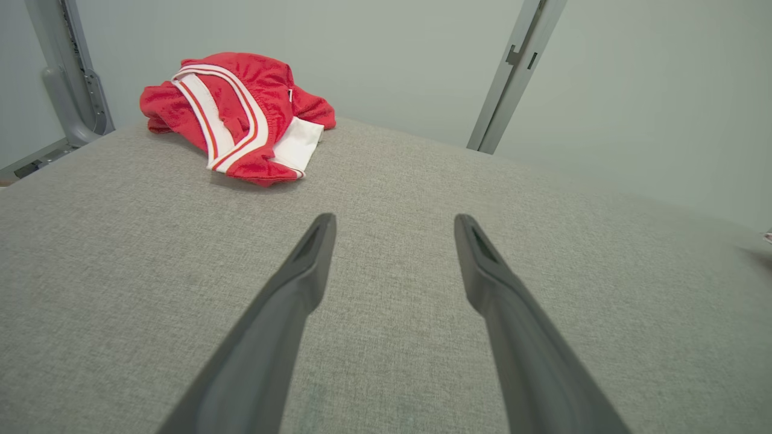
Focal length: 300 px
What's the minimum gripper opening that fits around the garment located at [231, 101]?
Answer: The garment located at [231, 101]: about 16.5 cm.
